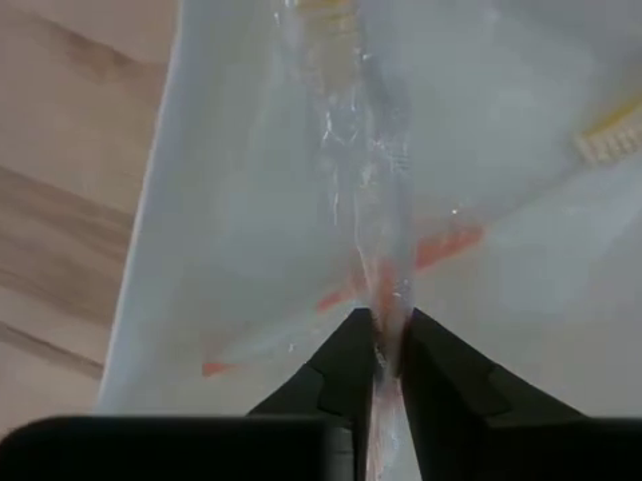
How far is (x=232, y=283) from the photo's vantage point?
0.16 meters

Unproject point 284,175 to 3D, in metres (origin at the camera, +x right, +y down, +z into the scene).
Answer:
(-0.011, -0.021, 0.139)

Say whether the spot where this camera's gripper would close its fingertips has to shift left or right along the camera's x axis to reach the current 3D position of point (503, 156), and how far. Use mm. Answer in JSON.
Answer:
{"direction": "right", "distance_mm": 38}

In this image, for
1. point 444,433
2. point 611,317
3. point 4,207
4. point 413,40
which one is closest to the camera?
point 444,433

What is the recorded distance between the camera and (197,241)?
157mm

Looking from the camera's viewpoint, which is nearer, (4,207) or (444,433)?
(444,433)

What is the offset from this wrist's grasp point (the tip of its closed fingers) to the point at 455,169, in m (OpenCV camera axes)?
(0.024, -0.042, 0.024)

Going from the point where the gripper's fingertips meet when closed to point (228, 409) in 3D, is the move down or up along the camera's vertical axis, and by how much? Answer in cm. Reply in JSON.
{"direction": "down", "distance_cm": 5.4}

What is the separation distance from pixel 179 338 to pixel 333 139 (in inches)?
4.14

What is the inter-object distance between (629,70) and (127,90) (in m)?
0.15

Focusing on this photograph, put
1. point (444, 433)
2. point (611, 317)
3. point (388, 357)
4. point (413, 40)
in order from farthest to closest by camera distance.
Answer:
point (611, 317) → point (413, 40) → point (388, 357) → point (444, 433)

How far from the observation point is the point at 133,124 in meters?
0.15

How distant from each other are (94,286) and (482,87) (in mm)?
160

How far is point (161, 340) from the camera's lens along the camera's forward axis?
0.599ft

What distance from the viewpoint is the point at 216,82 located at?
132mm

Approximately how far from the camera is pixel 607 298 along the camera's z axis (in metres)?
0.14

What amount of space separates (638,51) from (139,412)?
0.764 ft

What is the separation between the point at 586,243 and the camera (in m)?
0.14

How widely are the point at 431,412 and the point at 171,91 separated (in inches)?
4.70

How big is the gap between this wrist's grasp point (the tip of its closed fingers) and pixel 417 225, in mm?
43

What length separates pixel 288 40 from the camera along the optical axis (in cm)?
12.4

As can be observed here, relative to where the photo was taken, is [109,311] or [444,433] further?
[109,311]

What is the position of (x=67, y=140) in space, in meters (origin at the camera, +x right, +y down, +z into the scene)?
(-0.086, -0.034, 0.152)

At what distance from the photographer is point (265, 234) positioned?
0.491ft

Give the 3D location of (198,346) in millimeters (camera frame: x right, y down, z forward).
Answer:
(-50, 43, 180)

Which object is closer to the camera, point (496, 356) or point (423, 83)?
point (423, 83)
